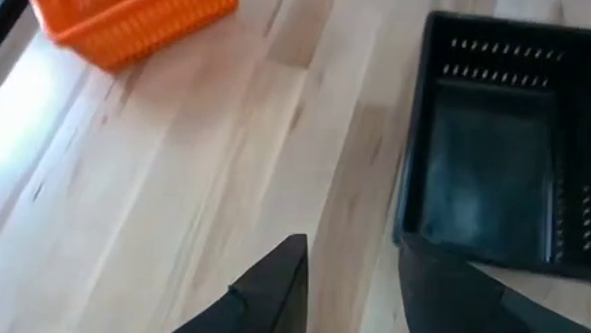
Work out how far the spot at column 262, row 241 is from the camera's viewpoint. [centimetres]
approximately 29.8 cm
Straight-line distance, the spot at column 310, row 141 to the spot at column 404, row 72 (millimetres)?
approximately 94 mm
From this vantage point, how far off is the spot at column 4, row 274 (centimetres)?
approximately 30.9 cm
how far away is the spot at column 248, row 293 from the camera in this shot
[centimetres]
approximately 7.2 cm
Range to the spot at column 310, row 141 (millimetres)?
approximately 325 mm
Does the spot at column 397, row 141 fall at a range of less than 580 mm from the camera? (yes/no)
yes
